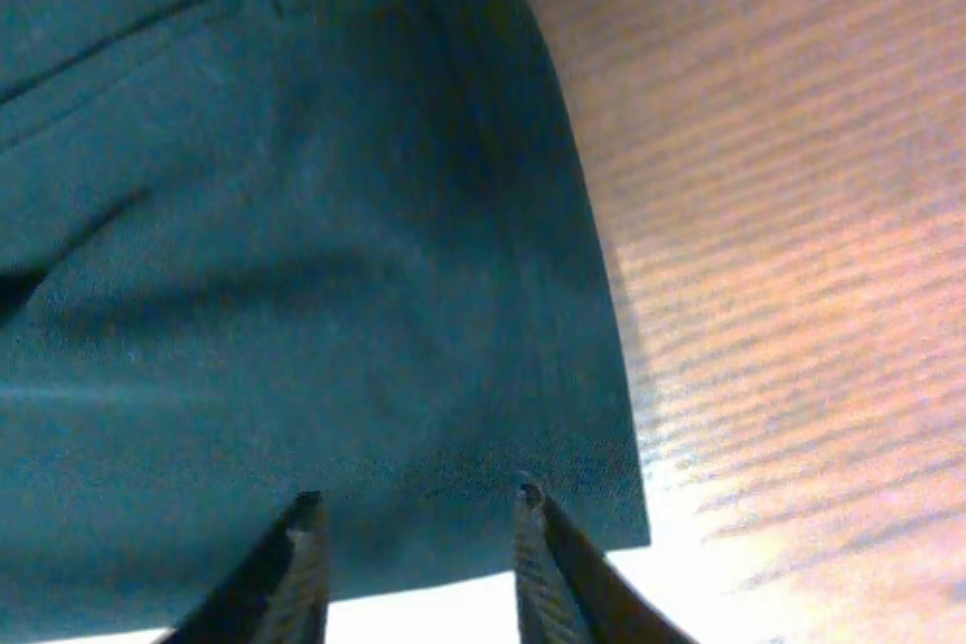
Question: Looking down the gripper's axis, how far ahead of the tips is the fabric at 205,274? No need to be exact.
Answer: approx. 0.07 meters

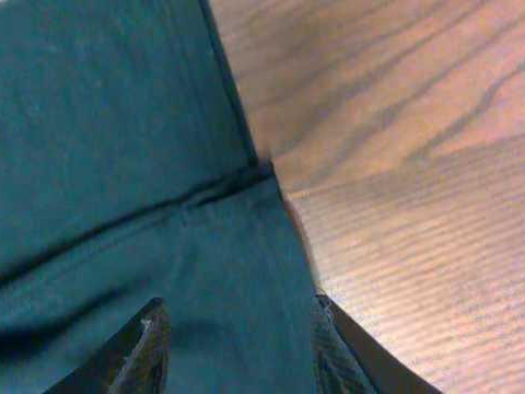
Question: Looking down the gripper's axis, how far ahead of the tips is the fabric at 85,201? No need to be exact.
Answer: approx. 0.10 meters

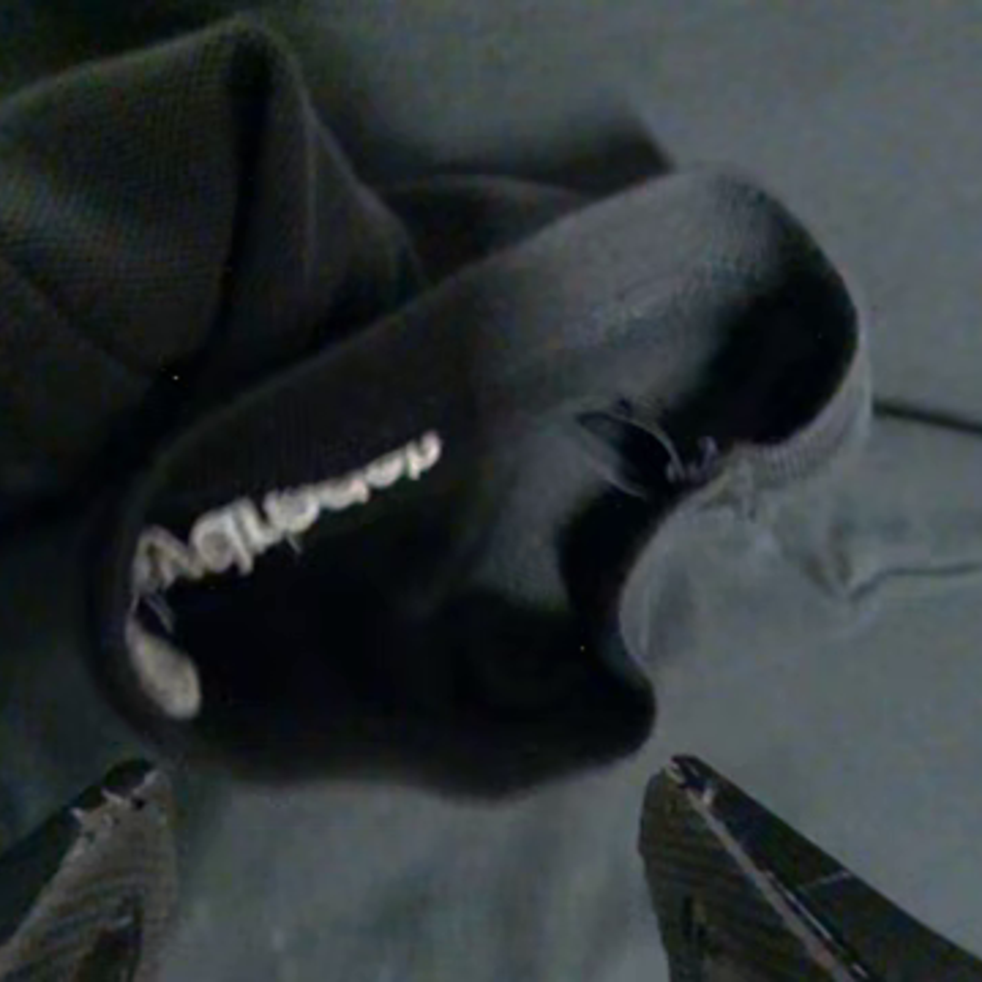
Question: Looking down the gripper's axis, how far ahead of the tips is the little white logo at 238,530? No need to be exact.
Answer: approx. 0.05 meters

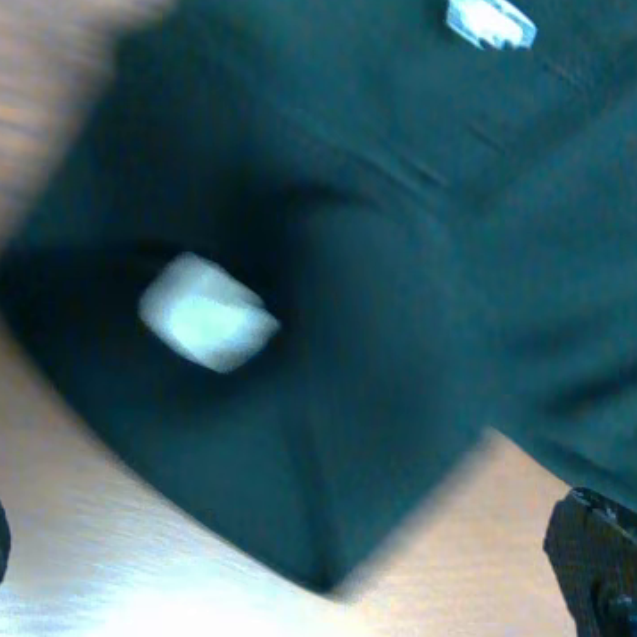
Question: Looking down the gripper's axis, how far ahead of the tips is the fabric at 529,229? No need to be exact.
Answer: approx. 0.17 meters

